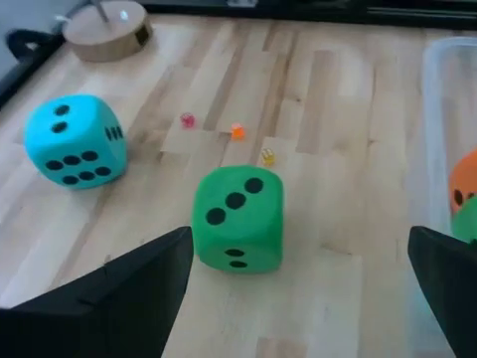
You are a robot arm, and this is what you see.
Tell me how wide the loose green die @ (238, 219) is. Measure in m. Looks like 0.08 metres.
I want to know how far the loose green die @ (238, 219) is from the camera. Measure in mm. About 266 millimetres.
